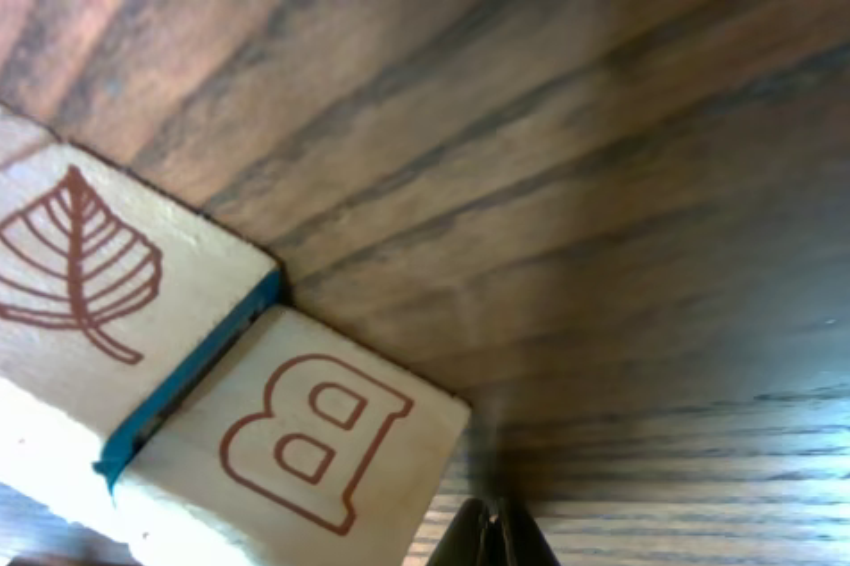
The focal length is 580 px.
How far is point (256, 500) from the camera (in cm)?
6.6
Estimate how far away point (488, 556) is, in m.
0.081
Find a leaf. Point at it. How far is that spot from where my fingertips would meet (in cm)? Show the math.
Where the fingertips would meet: at (489, 532), depth ≈ 9.5 cm
Leaf: at (65, 268), depth ≈ 6.6 cm
Forward = object depth − fingertip depth = 6.6 − 9.5 = -2.9 cm
Right of the fingertips ≈ -4.9 cm
Down from the fingertips ≈ -4.1 cm
Distance = √(forward² + right² + down²) = √((-2.9)² + (-4.9)² + (-4.1)²) = 7.0 cm
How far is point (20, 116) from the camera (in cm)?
7.2
